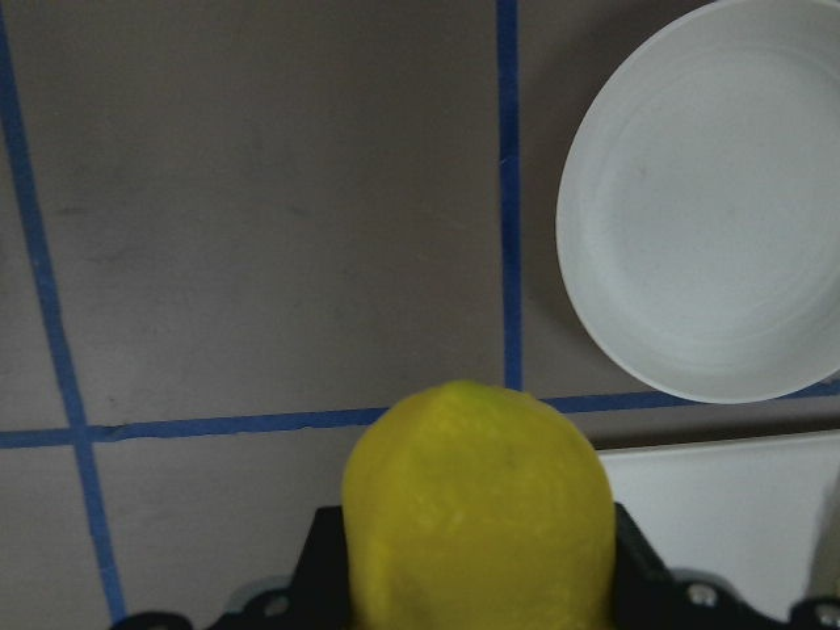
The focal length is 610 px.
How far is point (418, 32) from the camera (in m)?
0.290
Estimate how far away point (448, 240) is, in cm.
31.7
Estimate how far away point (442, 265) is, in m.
0.321
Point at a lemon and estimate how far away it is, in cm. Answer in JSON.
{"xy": [479, 515], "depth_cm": 12.3}
